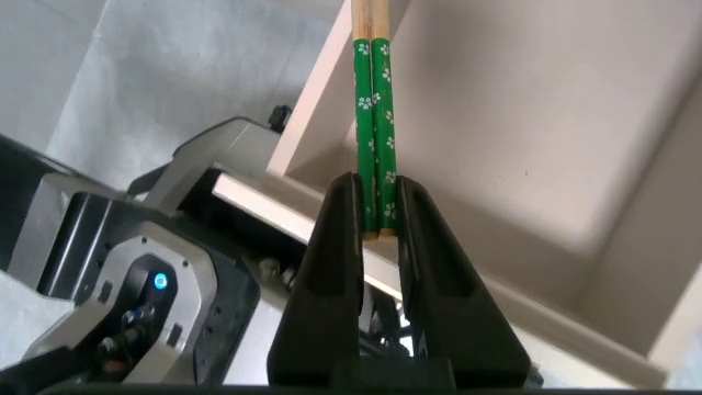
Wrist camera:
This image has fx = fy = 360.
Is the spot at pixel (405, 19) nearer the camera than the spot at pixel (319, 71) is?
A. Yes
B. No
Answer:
B
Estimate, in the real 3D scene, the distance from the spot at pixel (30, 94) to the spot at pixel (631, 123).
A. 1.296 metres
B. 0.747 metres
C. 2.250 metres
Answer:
A
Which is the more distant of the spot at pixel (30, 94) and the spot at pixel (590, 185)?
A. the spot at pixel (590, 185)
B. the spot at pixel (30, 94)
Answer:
B
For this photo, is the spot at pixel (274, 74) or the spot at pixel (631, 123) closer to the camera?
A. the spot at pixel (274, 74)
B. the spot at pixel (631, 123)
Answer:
B
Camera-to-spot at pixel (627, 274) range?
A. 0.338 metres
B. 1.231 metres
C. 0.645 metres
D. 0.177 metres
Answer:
A
